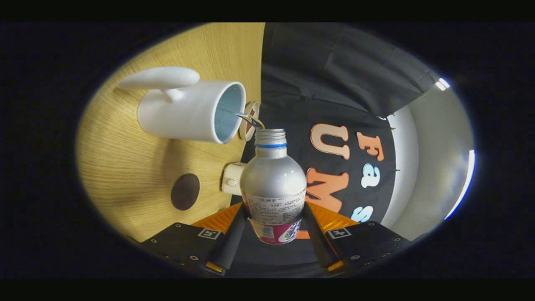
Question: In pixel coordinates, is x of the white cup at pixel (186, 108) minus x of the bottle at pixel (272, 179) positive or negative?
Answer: negative

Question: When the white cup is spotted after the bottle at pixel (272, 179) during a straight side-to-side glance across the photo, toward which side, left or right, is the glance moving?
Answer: left

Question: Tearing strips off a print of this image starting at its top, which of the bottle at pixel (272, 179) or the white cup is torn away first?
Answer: the white cup

